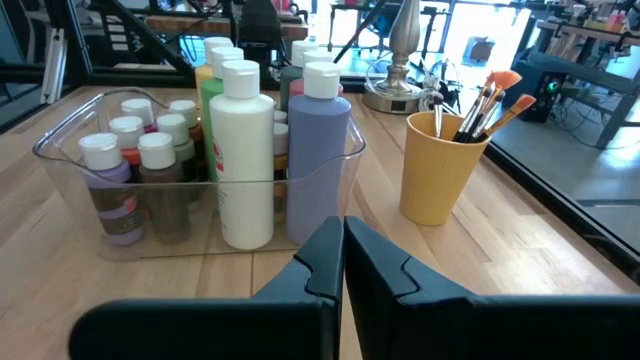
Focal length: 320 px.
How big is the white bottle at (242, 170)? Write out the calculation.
Actual span ~ 16.2 cm
Opposite edges: (242, 60), (242, 249)
Span in pixels = 249 - 60 = 189 px
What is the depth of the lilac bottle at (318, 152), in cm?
26.1
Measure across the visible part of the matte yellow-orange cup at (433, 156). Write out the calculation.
Actual span ~ 11.7 cm
Opposite edges: (403, 212), (455, 116)
Span in pixels = sqrt((455 - 403)**2 + (212 - 116)**2) = 109 px
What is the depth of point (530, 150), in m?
2.606
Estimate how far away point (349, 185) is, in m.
0.285
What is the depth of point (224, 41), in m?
0.294
